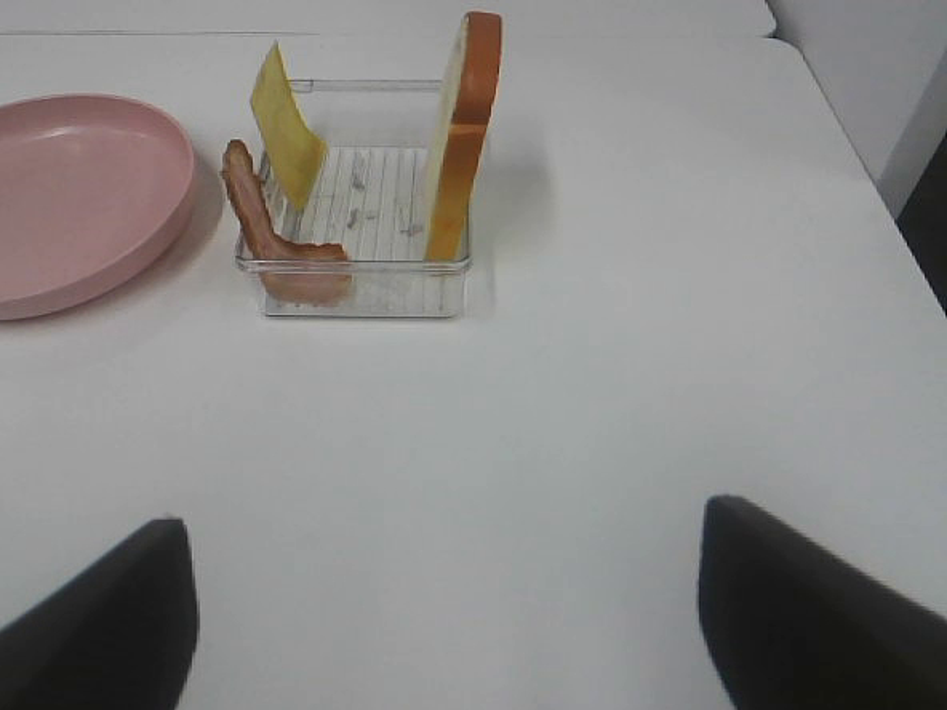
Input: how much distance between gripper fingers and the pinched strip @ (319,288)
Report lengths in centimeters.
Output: 35.5 cm
